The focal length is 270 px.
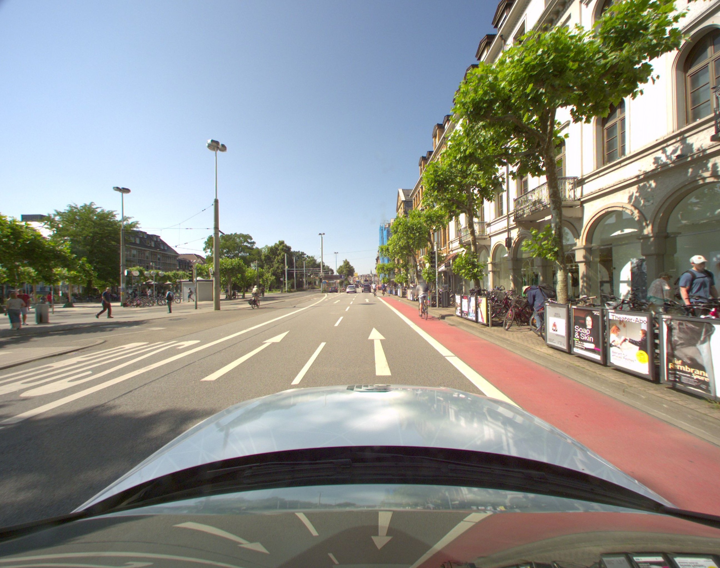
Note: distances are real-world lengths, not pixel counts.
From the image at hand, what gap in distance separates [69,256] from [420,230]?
19635 mm

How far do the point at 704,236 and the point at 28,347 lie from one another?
19.9 metres

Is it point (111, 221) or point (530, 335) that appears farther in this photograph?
point (111, 221)

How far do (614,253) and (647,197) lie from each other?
3.26 metres

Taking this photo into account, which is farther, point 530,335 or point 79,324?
point 79,324

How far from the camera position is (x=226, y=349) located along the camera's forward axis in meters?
6.83

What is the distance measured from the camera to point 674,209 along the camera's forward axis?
7746 mm

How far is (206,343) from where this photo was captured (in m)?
7.84

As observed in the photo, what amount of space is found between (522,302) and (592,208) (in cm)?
559

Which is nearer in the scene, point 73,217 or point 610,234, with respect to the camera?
point 610,234

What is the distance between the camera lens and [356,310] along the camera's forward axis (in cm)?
1564

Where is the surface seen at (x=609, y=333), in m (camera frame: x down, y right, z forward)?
(0.82, 4.00, 4.41)

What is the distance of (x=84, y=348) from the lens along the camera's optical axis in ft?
25.0

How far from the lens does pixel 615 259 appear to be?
10.7 metres

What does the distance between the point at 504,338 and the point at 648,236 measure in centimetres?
573

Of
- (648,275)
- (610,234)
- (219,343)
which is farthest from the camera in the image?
(610,234)

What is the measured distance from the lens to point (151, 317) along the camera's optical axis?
15751 millimetres

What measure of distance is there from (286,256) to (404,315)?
62392 mm

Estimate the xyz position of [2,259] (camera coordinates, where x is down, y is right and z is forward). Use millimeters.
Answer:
(-912, -14641, 10877)

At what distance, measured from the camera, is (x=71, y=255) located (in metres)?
12.8

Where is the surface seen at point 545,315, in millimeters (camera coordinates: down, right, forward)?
(724, 3967, 5906)

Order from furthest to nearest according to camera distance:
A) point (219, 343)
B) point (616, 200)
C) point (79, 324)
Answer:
1. point (79, 324)
2. point (616, 200)
3. point (219, 343)

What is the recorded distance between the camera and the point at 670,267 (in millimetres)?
8570
